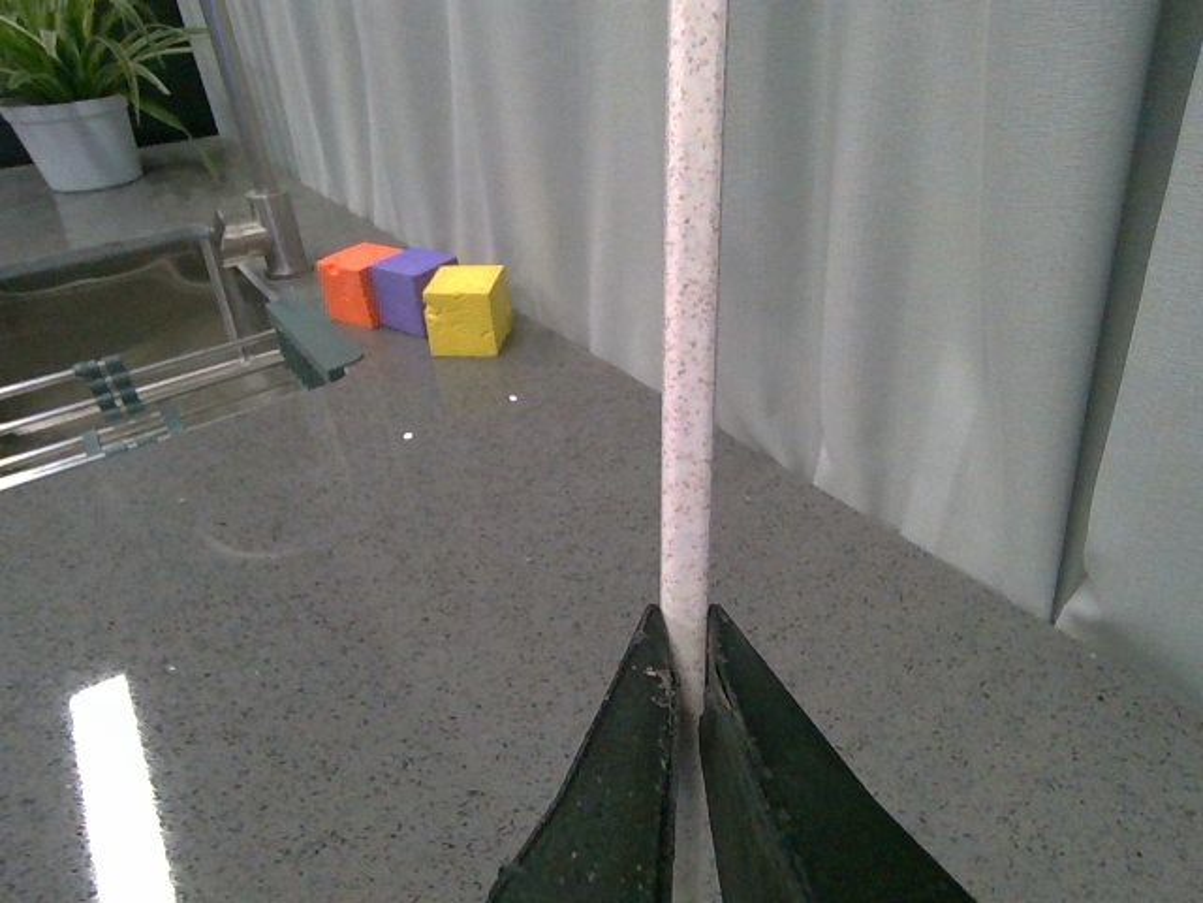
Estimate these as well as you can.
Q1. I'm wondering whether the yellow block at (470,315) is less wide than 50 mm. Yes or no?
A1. No.

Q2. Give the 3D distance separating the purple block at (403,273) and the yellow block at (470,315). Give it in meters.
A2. 0.082 m.

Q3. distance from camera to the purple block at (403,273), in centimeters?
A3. 65.7 cm.

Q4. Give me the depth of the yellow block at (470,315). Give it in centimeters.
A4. 63.0 cm.

